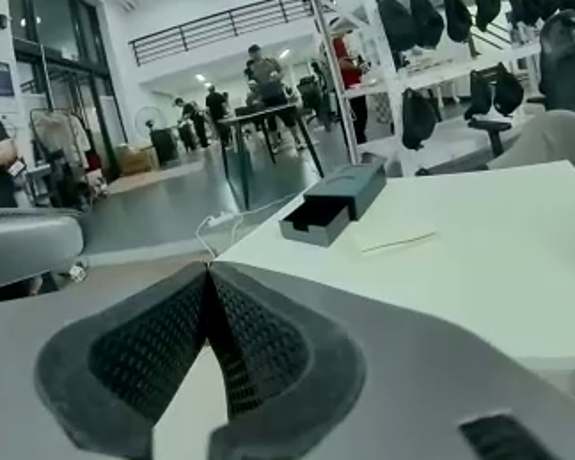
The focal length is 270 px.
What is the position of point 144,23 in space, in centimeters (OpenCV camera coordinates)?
(-302.3, -444.9, 414.1)

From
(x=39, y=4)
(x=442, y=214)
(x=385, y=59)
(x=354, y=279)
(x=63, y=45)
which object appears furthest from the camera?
(x=63, y=45)

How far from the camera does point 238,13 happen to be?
4684mm

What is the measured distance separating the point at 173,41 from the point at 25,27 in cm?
317.6

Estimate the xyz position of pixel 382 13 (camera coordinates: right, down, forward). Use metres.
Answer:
(0.465, -0.849, 0.906)

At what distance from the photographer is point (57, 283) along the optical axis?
159.0 centimetres

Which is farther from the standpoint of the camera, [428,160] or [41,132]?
[41,132]

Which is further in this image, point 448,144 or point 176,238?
point 176,238

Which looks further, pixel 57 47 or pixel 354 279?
pixel 57 47

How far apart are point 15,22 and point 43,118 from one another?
1.852 m

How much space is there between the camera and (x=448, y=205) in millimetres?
674

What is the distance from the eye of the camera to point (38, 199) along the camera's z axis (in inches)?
91.04

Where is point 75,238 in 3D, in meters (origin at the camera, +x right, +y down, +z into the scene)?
(-0.106, 0.012, 0.115)

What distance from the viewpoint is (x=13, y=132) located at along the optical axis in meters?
1.910

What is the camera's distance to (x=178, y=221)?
88.42 inches

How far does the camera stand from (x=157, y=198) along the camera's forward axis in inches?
117.83

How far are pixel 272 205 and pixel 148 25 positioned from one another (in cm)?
542.4

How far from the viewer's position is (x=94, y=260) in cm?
184.2

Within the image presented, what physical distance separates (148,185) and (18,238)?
4.166 meters

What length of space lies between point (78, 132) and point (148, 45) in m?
3.154

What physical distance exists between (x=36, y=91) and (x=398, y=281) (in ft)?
15.917

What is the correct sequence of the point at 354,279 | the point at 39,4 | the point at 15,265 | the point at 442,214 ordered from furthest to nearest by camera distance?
the point at 39,4
the point at 442,214
the point at 354,279
the point at 15,265

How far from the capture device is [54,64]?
8.870ft
